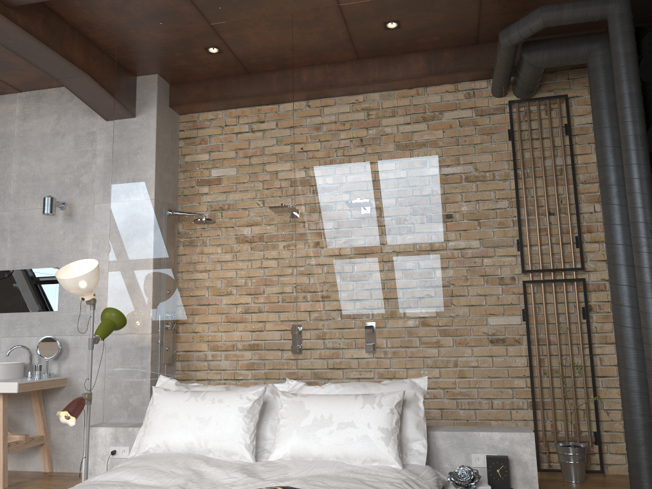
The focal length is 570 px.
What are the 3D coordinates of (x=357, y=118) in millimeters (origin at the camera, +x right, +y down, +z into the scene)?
(216, -857, 3877)

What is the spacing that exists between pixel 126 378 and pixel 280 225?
1515mm

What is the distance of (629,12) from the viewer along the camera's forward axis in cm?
348

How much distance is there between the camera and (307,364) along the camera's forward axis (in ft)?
12.2

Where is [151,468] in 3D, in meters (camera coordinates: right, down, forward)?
(-0.88, 1.12, 2.86)

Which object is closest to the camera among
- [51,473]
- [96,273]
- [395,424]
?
[395,424]

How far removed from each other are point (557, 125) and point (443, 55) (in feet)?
4.30

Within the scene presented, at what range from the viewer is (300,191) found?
3891 mm

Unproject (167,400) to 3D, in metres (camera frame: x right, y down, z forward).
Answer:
(-0.92, 0.90, 3.32)

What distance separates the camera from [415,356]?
11.7ft

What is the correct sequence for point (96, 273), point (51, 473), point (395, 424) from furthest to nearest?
1. point (51, 473)
2. point (96, 273)
3. point (395, 424)

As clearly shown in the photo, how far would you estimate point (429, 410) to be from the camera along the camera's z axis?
11.5ft

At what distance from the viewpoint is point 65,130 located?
16.9 feet

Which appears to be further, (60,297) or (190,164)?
(60,297)

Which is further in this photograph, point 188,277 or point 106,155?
point 106,155

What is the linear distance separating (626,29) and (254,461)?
3.33m

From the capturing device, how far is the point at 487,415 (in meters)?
3.42

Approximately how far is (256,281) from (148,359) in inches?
37.3

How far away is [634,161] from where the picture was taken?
3337 millimetres

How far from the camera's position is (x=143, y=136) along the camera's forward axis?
423cm

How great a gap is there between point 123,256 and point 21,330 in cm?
158

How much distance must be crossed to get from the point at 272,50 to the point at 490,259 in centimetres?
212

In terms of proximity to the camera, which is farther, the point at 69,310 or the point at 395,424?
the point at 69,310
